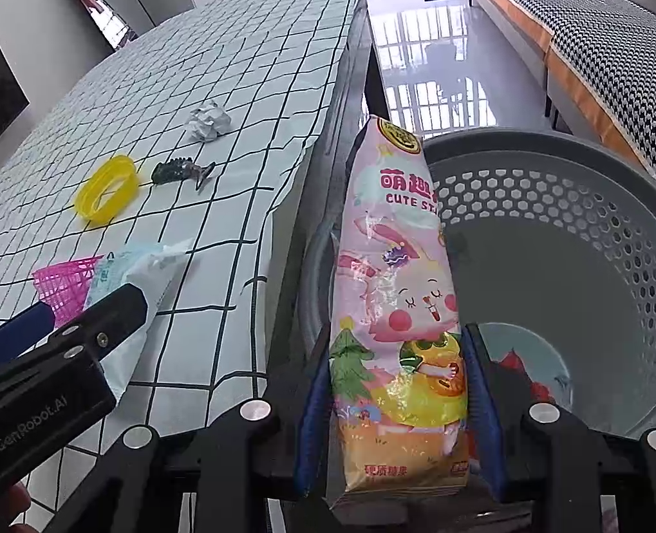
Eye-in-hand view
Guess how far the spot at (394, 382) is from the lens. about 95 millimeters
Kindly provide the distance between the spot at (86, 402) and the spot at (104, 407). about 6 millimeters
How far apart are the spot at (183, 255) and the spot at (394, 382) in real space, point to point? about 201 millimeters
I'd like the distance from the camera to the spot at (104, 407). about 98 millimeters
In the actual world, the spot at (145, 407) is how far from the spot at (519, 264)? about 340 millimeters
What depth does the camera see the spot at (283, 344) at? about 202 millimeters
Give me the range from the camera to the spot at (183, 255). about 256 millimeters
